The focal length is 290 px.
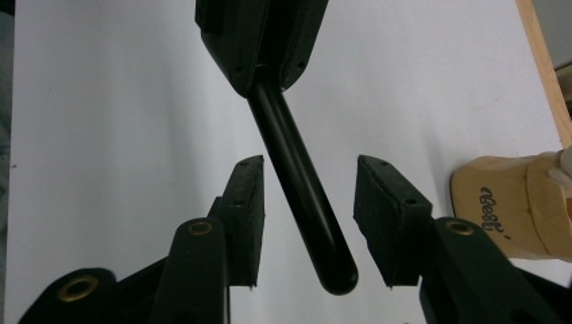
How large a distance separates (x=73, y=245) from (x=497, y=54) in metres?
0.428

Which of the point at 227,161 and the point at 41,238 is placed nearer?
the point at 41,238

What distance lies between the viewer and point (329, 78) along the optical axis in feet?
0.753

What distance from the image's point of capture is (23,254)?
5.35 inches

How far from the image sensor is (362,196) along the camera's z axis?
95 mm

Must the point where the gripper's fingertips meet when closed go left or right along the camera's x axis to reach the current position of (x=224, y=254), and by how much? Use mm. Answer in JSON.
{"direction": "left", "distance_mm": 21}

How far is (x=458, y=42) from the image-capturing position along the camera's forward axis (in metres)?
0.308

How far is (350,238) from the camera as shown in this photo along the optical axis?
0.205 meters

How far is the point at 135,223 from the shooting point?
0.156 metres

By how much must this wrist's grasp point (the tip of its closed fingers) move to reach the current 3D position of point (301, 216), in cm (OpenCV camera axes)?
(-0.4, 0.8, -2.3)

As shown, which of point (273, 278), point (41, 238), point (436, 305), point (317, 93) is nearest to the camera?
point (436, 305)

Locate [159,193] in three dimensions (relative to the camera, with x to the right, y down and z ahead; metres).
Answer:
(-0.070, 0.017, 0.164)

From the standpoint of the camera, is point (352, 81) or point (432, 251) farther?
point (352, 81)

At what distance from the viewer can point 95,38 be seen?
0.169 meters

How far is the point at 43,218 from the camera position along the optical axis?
0.464 ft

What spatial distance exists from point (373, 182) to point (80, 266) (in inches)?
5.75

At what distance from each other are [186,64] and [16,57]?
0.279 ft

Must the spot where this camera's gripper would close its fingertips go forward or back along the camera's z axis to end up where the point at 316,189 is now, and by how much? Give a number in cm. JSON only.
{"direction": "back", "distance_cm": 2.2}

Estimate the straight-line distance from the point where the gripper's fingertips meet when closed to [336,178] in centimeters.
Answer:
10.3

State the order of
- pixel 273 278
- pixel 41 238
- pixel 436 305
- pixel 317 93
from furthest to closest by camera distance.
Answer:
pixel 317 93
pixel 273 278
pixel 41 238
pixel 436 305

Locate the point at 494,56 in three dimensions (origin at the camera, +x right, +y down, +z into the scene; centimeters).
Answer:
(23.8, -12.1, 32.9)

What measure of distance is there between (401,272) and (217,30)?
0.086 m

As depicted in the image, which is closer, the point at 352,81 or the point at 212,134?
the point at 212,134

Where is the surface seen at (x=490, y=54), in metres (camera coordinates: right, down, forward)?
(0.231, -0.122, 0.327)

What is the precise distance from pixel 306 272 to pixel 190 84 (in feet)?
0.460

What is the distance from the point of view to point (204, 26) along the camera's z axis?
0.089 meters

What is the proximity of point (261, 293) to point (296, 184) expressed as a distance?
0.361 ft
